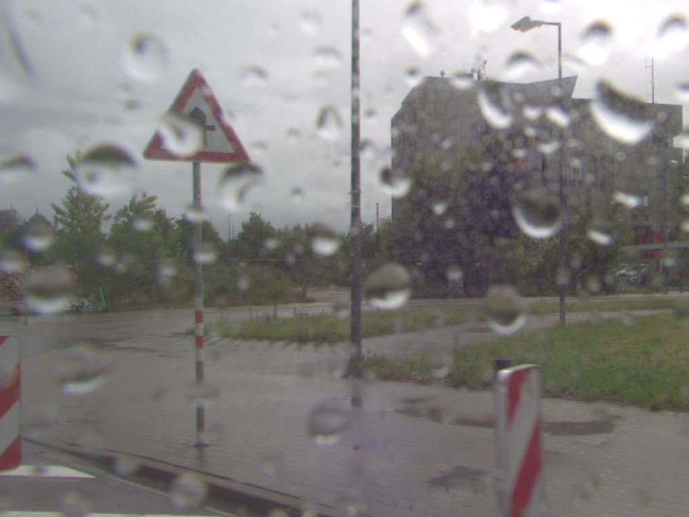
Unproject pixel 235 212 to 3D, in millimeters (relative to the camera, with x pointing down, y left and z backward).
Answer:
(-385, 938, -6108)

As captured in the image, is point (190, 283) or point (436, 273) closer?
point (190, 283)

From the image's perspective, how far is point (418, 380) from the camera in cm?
824

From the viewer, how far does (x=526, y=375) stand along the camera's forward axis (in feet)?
25.2

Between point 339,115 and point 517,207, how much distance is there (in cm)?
1783

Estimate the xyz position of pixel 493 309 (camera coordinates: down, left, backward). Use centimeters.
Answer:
(161, -493, -2177)

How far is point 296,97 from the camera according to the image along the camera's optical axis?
571cm

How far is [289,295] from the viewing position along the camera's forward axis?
33.3 meters

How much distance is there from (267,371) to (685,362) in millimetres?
6170

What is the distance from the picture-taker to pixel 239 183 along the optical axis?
6064 mm

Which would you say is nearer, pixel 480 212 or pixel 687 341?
pixel 687 341

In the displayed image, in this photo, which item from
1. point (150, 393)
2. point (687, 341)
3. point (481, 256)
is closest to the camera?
point (150, 393)

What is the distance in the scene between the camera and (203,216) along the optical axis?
19.7 feet

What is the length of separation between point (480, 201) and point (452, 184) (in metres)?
18.0

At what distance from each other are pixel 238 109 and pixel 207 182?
65 centimetres

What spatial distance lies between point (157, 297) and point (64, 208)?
16.5ft

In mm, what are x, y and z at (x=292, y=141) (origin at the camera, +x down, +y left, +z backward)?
(-960, 426, -5814)

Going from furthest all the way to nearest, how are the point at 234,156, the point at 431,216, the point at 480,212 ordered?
the point at 431,216 → the point at 480,212 → the point at 234,156

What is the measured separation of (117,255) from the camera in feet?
101

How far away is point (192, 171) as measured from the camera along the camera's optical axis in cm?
588

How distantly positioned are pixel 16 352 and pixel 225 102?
8.55ft

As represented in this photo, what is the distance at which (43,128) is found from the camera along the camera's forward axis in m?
5.24

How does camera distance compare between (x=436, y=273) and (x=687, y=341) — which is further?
(x=436, y=273)
